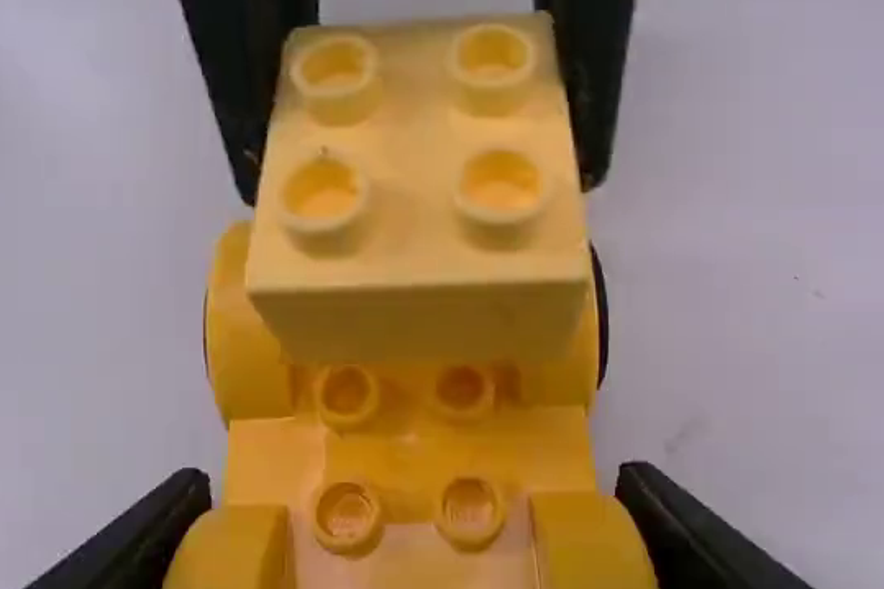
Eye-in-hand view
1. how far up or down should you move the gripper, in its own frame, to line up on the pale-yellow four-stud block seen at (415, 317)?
up 1.6in
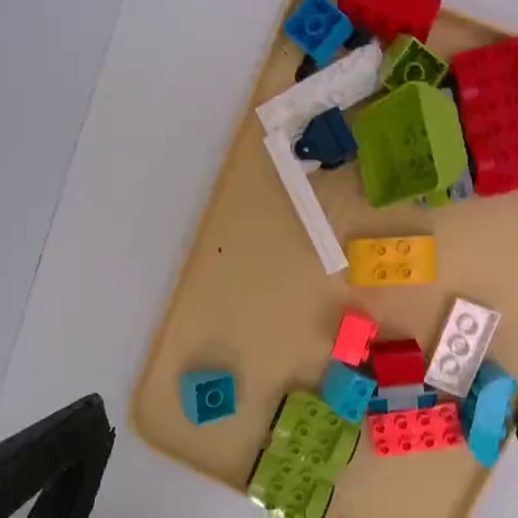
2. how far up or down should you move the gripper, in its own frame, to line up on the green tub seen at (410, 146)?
up 1.0in
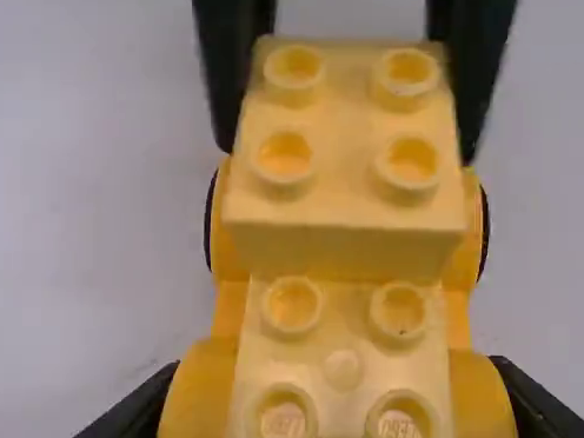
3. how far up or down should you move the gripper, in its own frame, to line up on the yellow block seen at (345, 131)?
up 2.1in
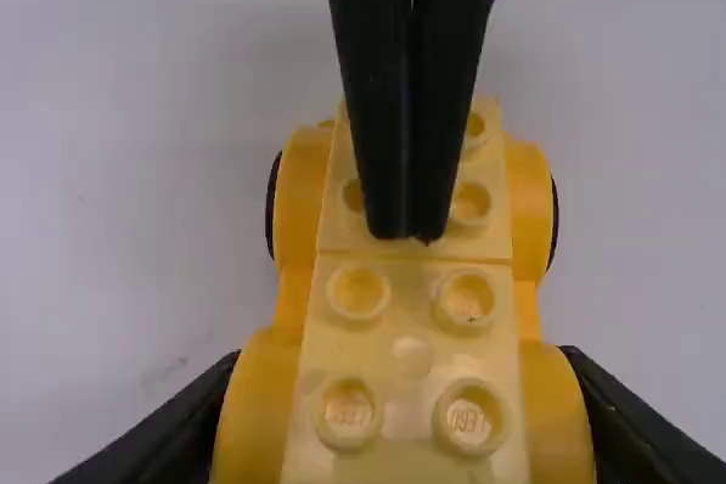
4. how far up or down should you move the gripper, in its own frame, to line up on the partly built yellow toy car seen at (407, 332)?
up 1.0in
